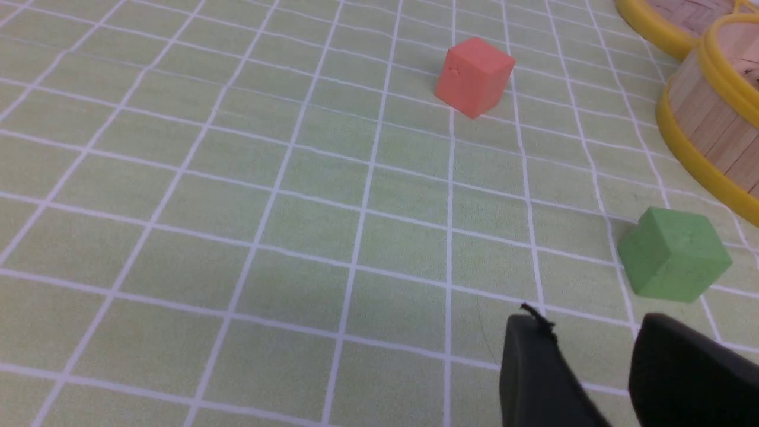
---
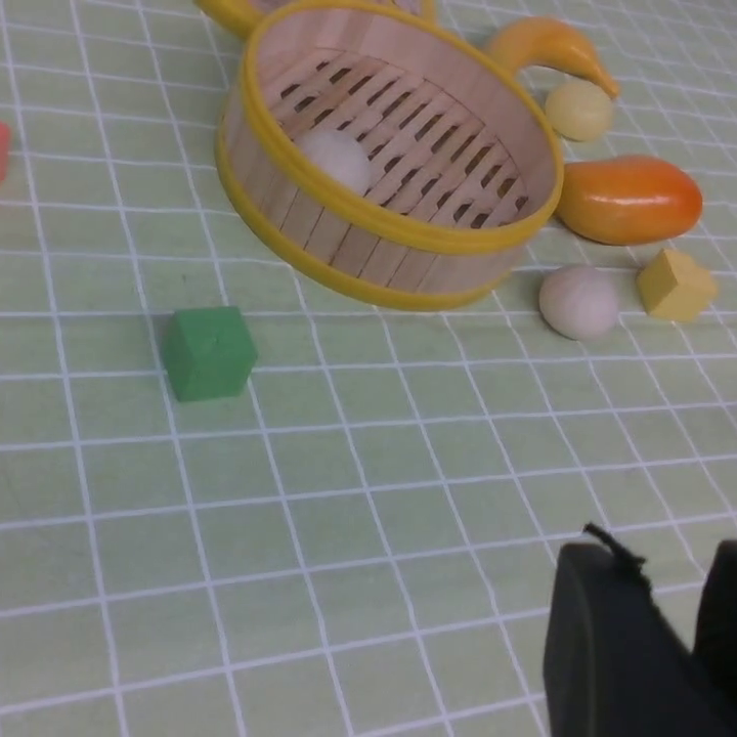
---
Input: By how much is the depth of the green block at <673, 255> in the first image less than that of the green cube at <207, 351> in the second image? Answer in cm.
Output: 19.8
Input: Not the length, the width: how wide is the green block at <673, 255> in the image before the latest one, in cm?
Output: 5.7
